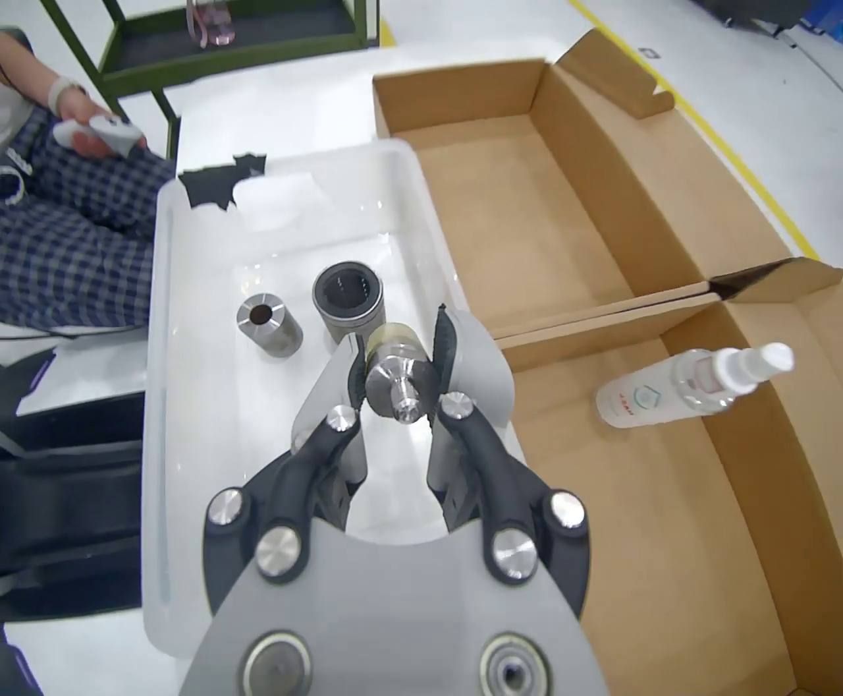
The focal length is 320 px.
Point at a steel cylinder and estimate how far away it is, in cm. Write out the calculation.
Location: (270, 325)
Edge pixels: (244, 300), (298, 348)
Size in the image = √((298 − 244)² + (348 − 300)²) = 72 px
Physical size ≈ 5.8 cm
Distance = focal length × physical size ÷ size in the image = 320 × 5.8 ÷ 72 = 25.8 cm
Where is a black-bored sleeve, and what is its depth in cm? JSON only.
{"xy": [348, 298], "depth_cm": 26.4}
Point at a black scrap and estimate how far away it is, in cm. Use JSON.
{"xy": [221, 181], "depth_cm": 23.8}
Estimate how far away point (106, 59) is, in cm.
68.3
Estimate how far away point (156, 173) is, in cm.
49.1
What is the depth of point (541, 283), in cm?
31.0
